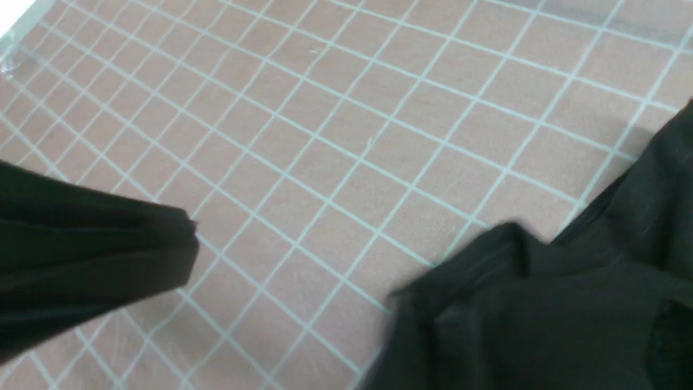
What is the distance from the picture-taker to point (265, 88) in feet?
1.42

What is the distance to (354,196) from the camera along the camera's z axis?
0.35m

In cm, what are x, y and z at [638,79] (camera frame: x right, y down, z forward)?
(17.5, -7.7, 30.7)

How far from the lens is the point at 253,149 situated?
0.41 meters

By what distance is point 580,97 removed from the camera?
317 millimetres

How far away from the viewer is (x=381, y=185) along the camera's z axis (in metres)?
0.35

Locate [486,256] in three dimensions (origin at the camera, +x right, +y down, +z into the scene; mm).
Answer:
(79, 32, 298)

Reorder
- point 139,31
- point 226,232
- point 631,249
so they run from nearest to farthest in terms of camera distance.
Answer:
point 631,249
point 226,232
point 139,31

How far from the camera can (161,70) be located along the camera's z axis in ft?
1.65

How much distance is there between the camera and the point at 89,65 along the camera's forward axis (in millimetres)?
559

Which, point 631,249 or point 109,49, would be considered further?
point 109,49

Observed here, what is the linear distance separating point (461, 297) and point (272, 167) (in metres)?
0.18

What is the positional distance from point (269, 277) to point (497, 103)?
0.659 ft

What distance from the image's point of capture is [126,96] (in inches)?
19.99

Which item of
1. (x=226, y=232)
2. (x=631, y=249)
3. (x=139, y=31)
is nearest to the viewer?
(x=631, y=249)

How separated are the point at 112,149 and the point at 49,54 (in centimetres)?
22.7

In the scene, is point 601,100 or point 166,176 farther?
point 166,176

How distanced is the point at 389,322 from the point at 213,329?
132mm

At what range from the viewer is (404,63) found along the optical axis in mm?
385

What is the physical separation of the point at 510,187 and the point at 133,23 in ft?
1.54

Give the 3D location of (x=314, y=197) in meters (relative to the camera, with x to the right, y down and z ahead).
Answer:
(-0.031, -0.005, 0.365)

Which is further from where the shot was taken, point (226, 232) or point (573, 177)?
point (226, 232)

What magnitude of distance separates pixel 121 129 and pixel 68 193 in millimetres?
358
